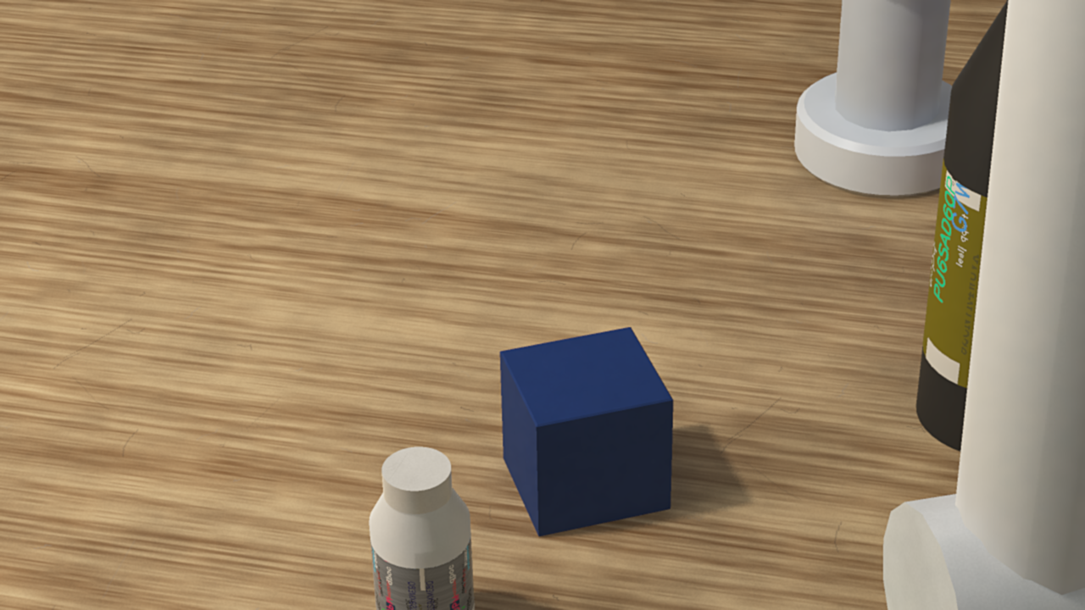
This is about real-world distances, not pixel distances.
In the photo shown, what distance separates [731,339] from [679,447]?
0.327 ft

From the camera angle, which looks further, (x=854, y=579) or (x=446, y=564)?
(x=854, y=579)

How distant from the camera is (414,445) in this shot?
41.31 inches

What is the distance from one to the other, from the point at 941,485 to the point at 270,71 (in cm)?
58.3

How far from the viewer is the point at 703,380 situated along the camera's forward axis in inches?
42.93

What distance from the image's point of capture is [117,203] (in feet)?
4.09

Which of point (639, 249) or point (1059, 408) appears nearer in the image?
point (1059, 408)

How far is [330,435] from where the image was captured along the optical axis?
3.466 ft

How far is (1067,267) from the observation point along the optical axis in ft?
2.14

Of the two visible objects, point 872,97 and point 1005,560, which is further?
point 872,97

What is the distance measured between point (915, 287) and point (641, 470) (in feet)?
0.84

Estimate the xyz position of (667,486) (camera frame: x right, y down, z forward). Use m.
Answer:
(0.061, 0.088, 0.995)

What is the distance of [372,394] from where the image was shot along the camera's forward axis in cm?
108.5

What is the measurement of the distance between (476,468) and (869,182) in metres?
0.34

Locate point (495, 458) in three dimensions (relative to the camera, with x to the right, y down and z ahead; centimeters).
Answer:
(-2.4, 7.8, 103.9)

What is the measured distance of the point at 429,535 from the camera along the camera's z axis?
2.903 ft

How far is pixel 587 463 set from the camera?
97.2cm
